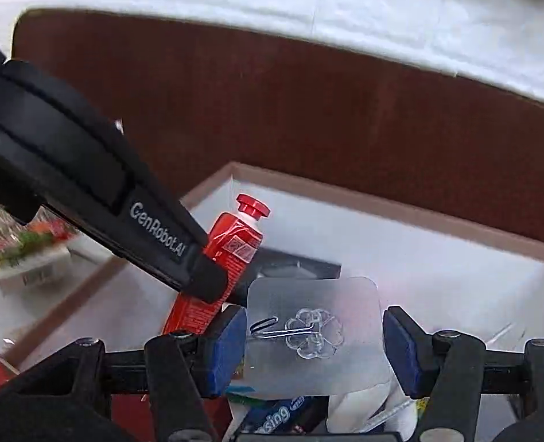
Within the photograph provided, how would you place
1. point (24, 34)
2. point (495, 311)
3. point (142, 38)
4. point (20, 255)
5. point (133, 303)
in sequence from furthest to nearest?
1. point (24, 34)
2. point (142, 38)
3. point (495, 311)
4. point (20, 255)
5. point (133, 303)

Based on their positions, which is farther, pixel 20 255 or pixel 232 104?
pixel 232 104

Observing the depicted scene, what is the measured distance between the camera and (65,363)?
0.268 feet

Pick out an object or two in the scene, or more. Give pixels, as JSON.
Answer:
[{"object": "clear adhesive hook sheet", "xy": [314, 329]}]

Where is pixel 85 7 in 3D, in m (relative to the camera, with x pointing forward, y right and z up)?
(0.396, -0.209, 0.230)

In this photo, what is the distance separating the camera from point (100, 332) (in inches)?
9.07

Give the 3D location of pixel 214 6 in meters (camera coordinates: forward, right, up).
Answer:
(0.360, -0.057, 0.197)

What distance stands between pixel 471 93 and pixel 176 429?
31.5 centimetres

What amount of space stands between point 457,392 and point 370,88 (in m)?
0.290

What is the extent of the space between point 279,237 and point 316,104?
4.82 inches

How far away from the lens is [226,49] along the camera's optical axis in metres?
0.349

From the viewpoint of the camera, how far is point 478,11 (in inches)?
11.56

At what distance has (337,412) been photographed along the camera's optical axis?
23.2 centimetres

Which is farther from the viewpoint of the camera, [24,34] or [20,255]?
[24,34]

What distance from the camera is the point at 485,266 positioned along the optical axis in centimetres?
32.6

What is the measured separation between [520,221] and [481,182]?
0.049 metres

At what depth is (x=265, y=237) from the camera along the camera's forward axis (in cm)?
38.9

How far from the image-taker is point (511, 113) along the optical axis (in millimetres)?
287
